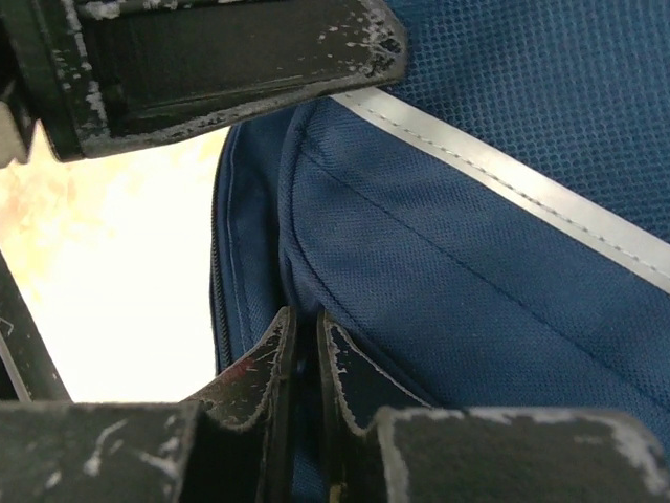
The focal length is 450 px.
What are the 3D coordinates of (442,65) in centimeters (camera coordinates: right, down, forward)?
(2.8, -4.8, 11.8)

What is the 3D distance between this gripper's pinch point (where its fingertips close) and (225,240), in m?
0.037

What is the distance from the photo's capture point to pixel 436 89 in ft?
0.390

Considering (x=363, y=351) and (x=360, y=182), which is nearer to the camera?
(x=363, y=351)

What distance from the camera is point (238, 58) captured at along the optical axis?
9.7cm

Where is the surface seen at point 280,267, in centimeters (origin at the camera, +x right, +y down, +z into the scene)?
(-1.8, 0.5, 14.6)

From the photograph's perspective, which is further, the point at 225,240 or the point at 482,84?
the point at 225,240

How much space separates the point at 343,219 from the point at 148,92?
0.064 meters

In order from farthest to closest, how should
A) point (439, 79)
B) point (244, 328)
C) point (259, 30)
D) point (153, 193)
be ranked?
point (153, 193) > point (244, 328) > point (439, 79) > point (259, 30)

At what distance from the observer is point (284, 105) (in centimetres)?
10.8

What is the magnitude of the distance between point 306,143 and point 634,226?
0.288 feet

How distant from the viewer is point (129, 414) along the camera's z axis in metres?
0.035

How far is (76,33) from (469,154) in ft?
0.288

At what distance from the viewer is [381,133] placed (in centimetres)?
12.6

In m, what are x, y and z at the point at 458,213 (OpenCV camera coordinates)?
(0.031, -0.010, 0.117)

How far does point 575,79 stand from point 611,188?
0.027m

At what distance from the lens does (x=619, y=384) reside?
101 mm

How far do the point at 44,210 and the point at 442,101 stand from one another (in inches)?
9.97

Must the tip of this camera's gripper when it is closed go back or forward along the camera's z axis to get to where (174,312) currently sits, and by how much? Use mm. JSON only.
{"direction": "forward", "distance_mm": 85}

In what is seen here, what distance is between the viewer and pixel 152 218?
247 mm

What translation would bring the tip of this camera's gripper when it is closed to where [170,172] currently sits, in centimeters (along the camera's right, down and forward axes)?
(-8.3, -6.6, 10.1)

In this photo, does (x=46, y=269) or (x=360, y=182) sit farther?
(x=46, y=269)

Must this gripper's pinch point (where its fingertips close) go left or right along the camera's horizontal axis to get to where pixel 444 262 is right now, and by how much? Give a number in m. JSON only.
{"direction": "right", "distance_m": 0.038}

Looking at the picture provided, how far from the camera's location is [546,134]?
0.355 ft

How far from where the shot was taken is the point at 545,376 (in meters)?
0.108

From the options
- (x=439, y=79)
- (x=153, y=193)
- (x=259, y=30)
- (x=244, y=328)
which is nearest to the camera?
(x=259, y=30)

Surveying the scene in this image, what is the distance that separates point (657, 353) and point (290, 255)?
0.311ft
